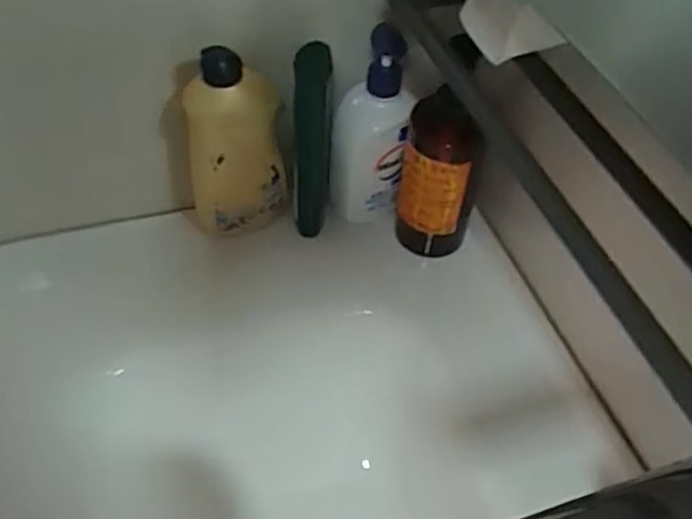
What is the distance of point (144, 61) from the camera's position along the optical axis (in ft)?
1.857

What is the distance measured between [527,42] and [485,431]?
0.371 metres

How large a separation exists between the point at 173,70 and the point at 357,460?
1.257 feet

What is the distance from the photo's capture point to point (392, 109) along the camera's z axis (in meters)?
0.608

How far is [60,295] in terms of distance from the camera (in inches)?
26.33

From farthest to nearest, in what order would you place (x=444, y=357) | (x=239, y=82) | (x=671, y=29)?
1. (x=671, y=29)
2. (x=444, y=357)
3. (x=239, y=82)

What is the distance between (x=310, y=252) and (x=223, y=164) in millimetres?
138

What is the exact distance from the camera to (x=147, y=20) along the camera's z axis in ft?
1.738

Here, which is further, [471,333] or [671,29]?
[671,29]

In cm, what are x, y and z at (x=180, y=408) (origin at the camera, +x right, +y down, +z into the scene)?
(-15.5, 14.0, 63.3)

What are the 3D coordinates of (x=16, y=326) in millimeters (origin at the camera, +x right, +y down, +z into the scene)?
(-314, 64, 648)

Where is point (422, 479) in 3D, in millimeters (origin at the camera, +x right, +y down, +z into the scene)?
(71, 203, 622)

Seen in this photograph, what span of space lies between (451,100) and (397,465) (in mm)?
332

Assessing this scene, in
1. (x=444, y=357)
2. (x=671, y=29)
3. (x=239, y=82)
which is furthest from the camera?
(x=671, y=29)

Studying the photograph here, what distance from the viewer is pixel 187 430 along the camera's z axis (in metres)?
0.628

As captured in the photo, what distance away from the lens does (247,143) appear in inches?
22.86

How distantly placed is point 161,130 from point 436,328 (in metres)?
0.316

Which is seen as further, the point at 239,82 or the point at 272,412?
the point at 272,412

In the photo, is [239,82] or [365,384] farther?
[365,384]

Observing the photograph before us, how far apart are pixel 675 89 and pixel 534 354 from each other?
2.072ft

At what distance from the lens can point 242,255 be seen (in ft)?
2.274

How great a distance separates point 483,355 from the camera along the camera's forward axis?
2.013 ft

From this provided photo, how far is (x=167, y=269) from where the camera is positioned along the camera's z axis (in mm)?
691
